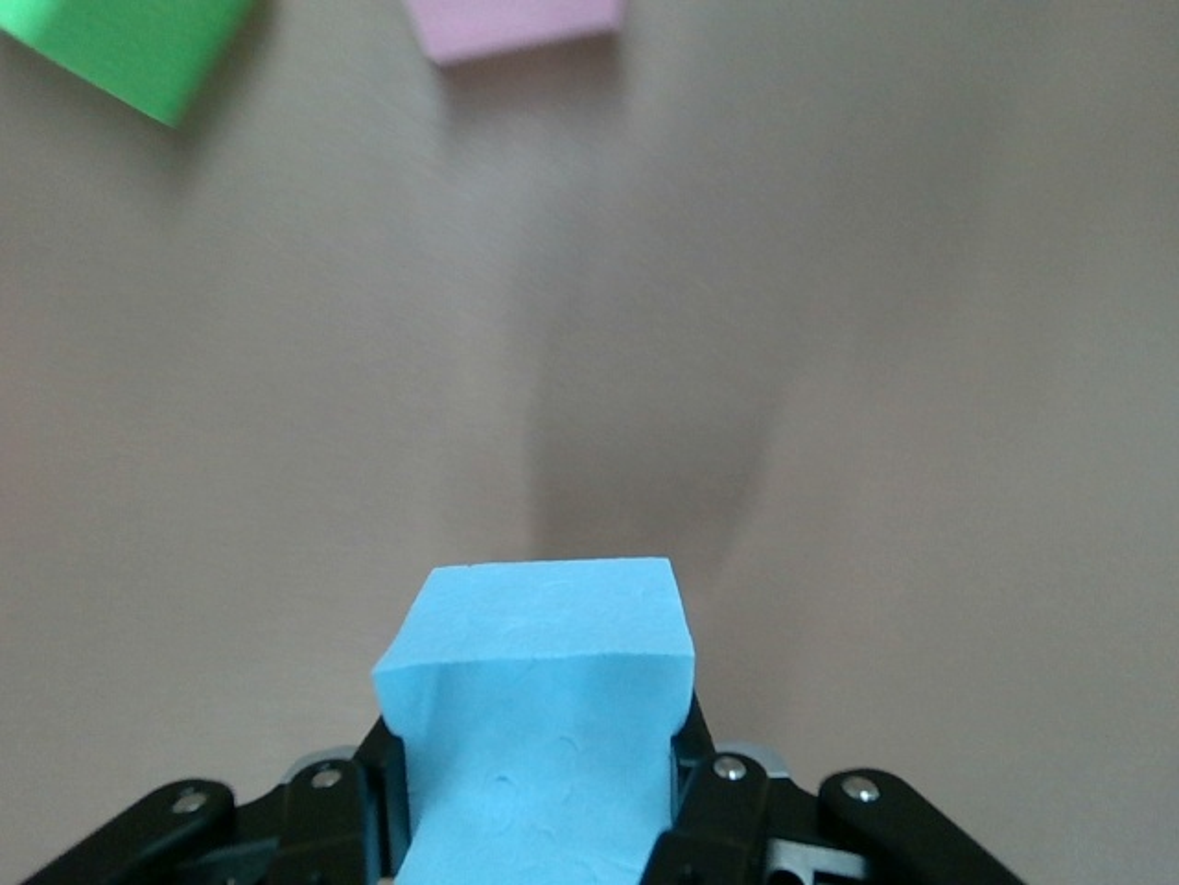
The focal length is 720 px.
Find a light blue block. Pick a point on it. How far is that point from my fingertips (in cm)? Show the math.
Where the fingertips would meet: pixel (546, 705), depth ~ 16.4 cm
Light blue block: pixel (535, 681), depth ~ 12.5 cm
Ahead = object depth - fingertip depth = 12.5 - 16.4 = -3.9 cm
Right of the fingertips ~ 0.1 cm
Down from the fingertips ~ -1.8 cm
Straight-line distance = sqrt(ahead**2 + right**2 + down**2) = sqrt((-3.9)**2 + 0.1**2 + (-1.8)**2) = 4.3 cm
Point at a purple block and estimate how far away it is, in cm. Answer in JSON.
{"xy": [455, 28], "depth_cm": 19.0}
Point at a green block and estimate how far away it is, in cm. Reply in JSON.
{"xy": [144, 50], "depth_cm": 19.4}
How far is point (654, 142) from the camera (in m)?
0.23
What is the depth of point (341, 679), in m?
0.25
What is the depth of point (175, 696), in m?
0.24
